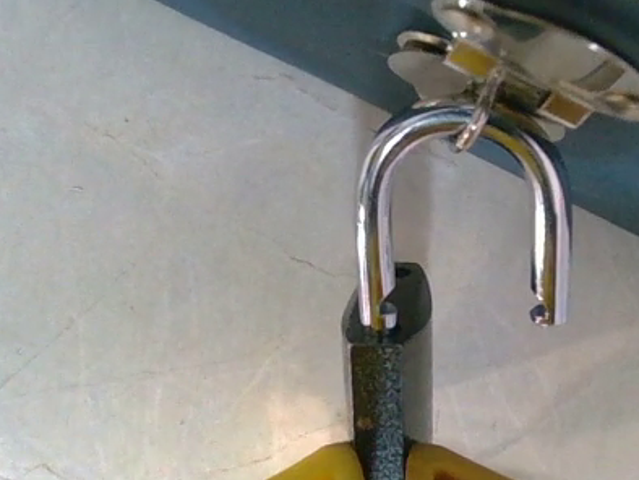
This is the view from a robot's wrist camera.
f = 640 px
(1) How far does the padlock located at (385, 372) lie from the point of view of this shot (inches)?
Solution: approx. 3 inches
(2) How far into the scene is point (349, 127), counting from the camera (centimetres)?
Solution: approx. 12 centimetres
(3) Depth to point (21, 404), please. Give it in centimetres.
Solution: approx. 11 centimetres
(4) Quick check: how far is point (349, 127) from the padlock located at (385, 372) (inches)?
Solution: approx. 2 inches
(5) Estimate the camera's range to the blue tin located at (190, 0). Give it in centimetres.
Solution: approx. 10 centimetres
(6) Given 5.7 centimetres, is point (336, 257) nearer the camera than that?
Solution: no
